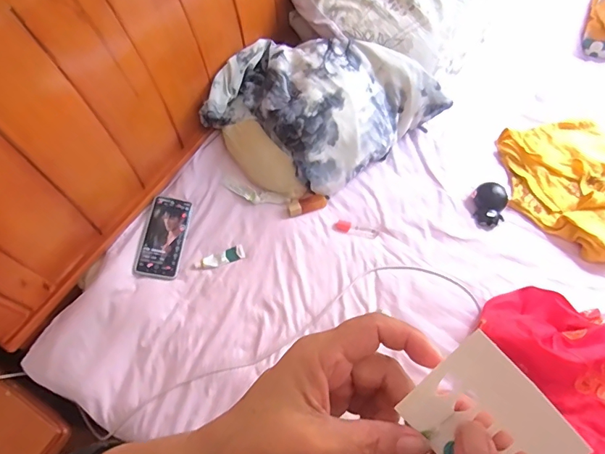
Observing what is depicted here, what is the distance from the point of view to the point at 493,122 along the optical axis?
1019mm

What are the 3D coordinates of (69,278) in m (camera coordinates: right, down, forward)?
(-0.420, 0.093, 0.797)

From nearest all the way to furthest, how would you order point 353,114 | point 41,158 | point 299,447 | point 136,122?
point 299,447 → point 41,158 → point 136,122 → point 353,114

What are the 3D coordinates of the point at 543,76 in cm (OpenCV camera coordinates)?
(59.7, -37.3, 107.8)

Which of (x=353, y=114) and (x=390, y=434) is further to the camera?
(x=353, y=114)

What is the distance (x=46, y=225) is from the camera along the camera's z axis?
0.742 meters

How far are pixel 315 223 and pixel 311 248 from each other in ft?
0.198

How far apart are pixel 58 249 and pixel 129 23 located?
0.399 meters

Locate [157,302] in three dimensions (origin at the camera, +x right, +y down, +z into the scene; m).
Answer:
(-0.266, 0.138, 0.810)

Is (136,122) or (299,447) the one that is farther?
(136,122)

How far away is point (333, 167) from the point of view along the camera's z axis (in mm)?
888

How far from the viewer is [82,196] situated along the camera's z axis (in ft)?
2.529

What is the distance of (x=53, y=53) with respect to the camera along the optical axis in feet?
2.047

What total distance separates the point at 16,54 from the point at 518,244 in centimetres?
89.8

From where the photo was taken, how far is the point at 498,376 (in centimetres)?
20.4

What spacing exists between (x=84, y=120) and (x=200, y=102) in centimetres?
23.7

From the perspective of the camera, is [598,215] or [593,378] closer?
[593,378]

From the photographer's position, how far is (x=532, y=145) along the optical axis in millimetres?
967

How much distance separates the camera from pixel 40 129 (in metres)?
0.666

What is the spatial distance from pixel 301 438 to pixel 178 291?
0.652 meters

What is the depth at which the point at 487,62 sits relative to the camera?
1.037 meters

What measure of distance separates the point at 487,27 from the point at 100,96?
86.8 centimetres

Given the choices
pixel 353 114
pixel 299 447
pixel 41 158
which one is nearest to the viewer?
pixel 299 447
